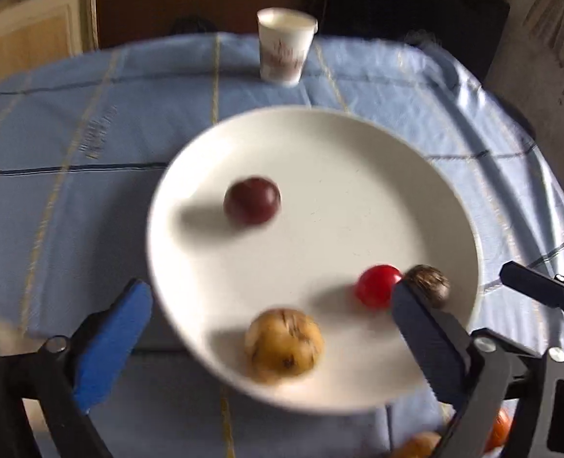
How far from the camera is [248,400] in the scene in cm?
16.9

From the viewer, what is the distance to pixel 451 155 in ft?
1.076

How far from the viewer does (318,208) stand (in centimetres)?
24.9

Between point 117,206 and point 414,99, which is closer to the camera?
point 117,206

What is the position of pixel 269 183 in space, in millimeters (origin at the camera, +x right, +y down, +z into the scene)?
(-9, -32, 211)

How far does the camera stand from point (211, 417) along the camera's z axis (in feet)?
0.524

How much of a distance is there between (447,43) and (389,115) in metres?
1.134

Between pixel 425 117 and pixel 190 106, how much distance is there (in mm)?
312

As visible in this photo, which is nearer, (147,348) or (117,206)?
(147,348)

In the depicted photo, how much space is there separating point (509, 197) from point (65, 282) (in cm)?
46.9

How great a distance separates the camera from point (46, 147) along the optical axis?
0.806 ft

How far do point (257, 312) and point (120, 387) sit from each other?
0.360ft

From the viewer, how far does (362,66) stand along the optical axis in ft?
1.338

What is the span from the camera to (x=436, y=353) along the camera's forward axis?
0.078 metres

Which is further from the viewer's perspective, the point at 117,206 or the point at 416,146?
the point at 416,146

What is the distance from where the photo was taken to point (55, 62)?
33.1 centimetres

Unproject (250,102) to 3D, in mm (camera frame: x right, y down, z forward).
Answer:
(-36, -145, 323)

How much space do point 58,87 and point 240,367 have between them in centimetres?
42.3

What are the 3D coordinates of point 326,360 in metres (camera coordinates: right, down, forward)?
(0.029, 0.086, 0.181)

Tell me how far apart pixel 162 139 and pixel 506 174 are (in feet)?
1.387

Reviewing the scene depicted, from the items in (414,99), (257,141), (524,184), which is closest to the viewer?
(257,141)

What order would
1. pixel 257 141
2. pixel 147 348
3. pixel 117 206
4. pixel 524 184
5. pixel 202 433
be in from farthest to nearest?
1. pixel 524 184
2. pixel 257 141
3. pixel 117 206
4. pixel 147 348
5. pixel 202 433

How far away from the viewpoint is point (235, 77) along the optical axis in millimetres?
349
